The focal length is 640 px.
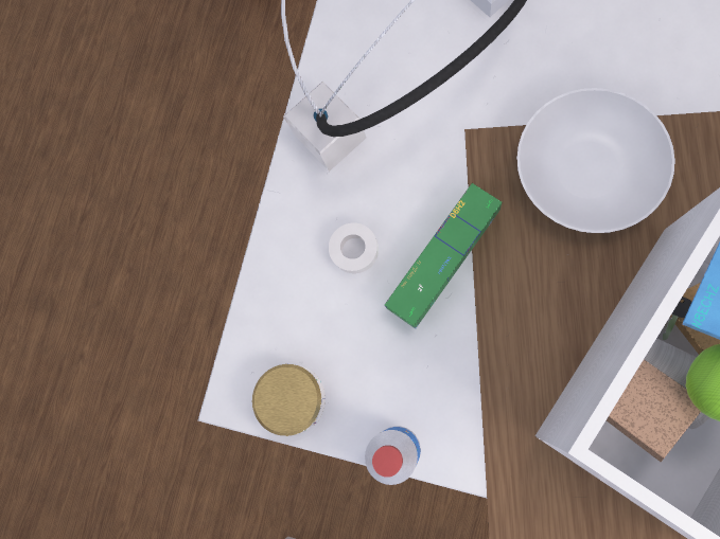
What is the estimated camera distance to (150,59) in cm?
190.2

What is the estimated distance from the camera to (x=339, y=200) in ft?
2.78

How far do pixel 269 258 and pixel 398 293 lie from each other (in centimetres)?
18.4

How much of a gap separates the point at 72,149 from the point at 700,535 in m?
1.84

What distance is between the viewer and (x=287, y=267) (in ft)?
2.75

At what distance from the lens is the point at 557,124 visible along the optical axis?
808mm

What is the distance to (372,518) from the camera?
5.168 feet

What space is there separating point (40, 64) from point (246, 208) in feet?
2.63

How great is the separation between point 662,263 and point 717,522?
27.3 cm

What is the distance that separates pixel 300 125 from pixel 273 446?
1058 millimetres

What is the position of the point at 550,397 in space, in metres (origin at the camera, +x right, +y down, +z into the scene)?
(0.228, 0.153, 0.762)

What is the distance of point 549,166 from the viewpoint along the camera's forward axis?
811 mm

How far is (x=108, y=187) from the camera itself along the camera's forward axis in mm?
1841

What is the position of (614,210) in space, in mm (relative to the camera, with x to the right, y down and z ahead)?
(314, -73, 783)

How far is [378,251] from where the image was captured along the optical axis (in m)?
0.82

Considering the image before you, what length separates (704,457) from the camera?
0.72 meters

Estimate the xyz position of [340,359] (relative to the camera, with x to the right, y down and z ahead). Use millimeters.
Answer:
(-24, 113, 808)
